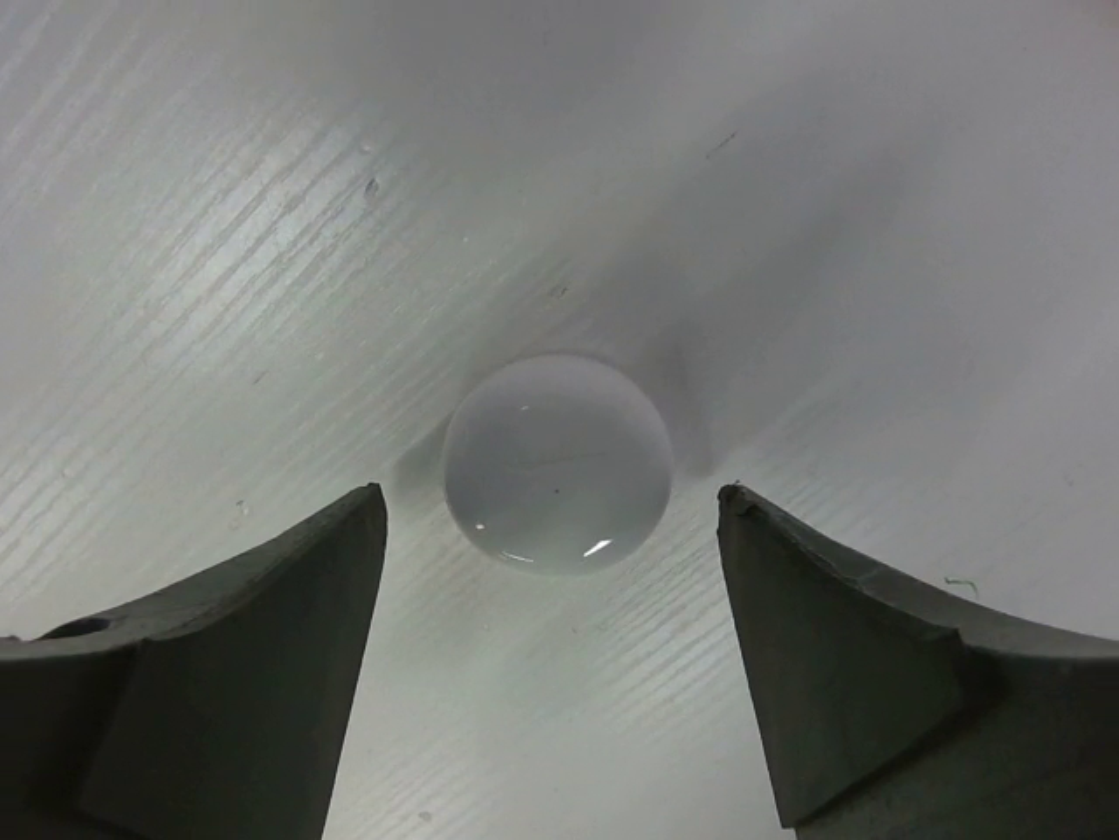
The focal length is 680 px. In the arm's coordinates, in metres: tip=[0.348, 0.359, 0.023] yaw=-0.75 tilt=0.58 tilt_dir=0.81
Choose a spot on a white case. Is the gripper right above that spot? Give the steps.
White case: at (556, 462)
Where the gripper would land: (551, 499)
Offset right in the image ≈ 0.001 m
Offset up in the image ≈ 0.011 m
Image right, in the arm's axes = (cos(yaw), sin(yaw)) = (cos(-0.75), sin(-0.75)) = (0.732, -0.682)
Image up, in the arm's axes = (-sin(yaw), cos(yaw)) = (0.682, 0.732)
Move = offset right * image right + offset up * image up = 0.001 * (0.732, -0.682) + 0.011 * (0.682, 0.732) = (0.008, 0.007) m
Goal = tip + move = (0.348, 0.359) + (0.008, 0.007) = (0.356, 0.366) m
Distance to move = sqrt(0.008^2 + 0.007^2) = 0.011 m
Lined up (within 0.02 m)? 0.011 < 0.02, so yes
